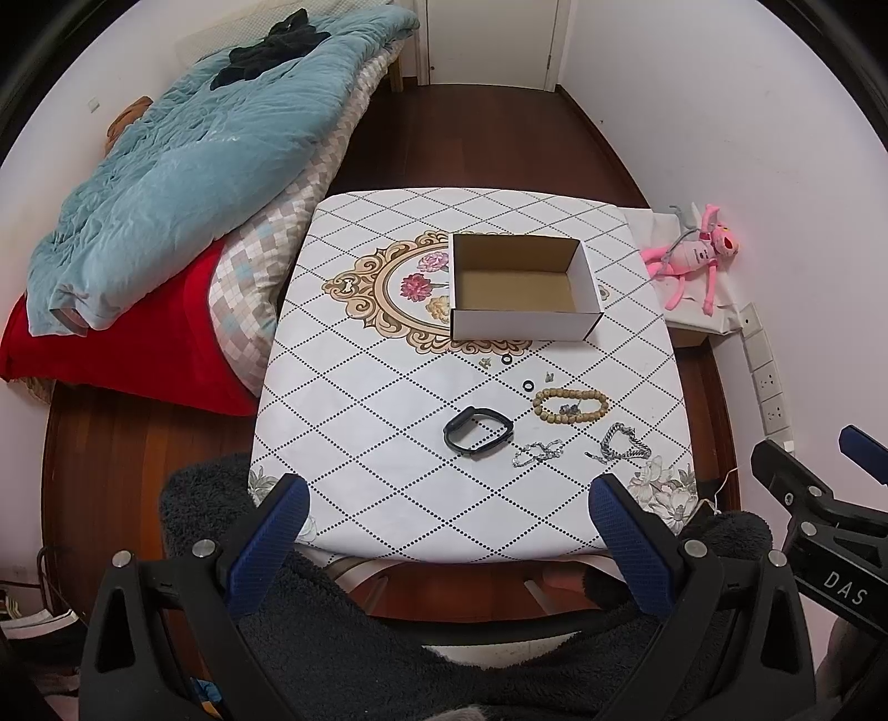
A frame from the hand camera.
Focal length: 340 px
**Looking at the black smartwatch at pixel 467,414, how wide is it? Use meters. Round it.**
Something like 0.07 m.

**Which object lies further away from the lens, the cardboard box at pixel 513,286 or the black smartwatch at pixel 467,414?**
The cardboard box is farther.

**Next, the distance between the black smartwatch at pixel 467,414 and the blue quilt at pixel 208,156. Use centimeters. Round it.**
Roughly 59 cm.

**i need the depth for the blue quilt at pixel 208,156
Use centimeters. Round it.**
38 cm.

